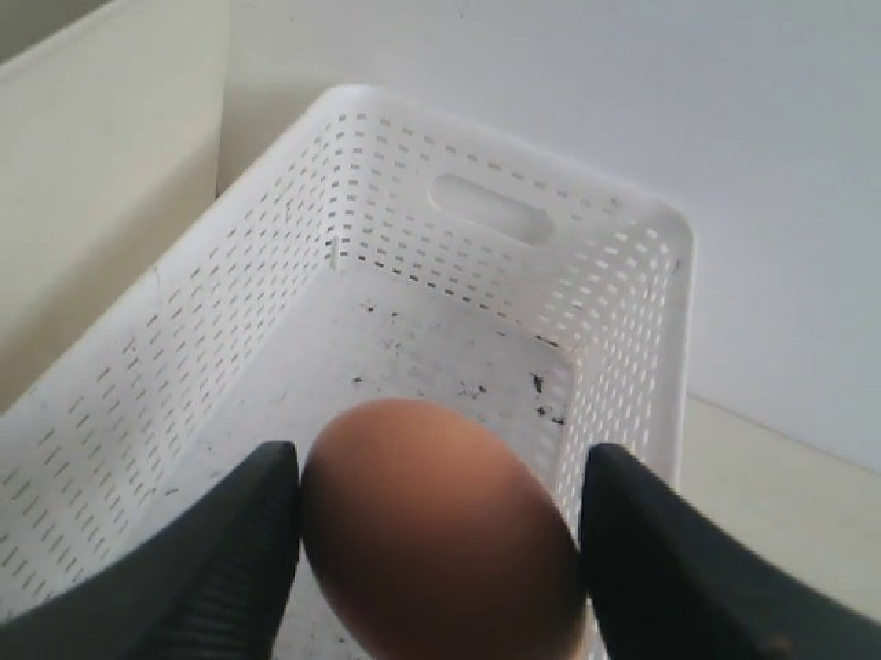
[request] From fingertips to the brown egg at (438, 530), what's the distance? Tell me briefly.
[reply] Straight-line range from the fingertips to the brown egg at (438, 530): 1.7 centimetres.
